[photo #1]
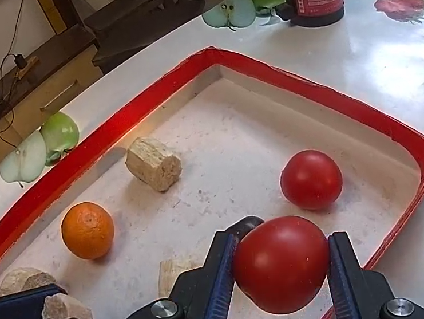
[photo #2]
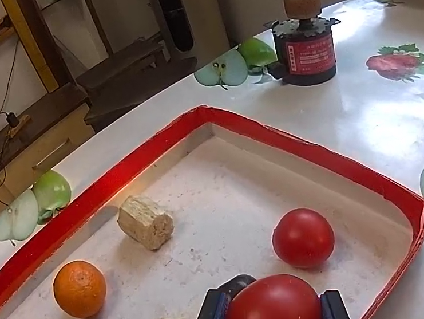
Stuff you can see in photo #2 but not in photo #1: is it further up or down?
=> up
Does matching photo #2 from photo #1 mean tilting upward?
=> yes
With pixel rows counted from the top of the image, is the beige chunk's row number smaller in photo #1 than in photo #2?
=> yes
